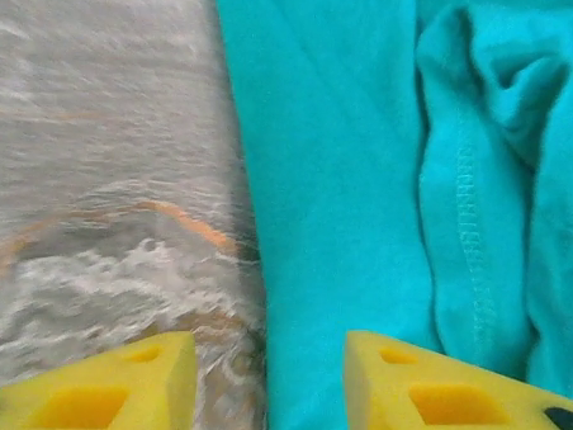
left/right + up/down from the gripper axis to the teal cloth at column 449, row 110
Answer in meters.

right: 0.055m, up: 0.023m

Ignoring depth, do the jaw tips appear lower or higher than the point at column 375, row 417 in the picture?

higher

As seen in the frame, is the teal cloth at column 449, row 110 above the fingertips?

yes

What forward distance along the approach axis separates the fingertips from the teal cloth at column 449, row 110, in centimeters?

7.6cm

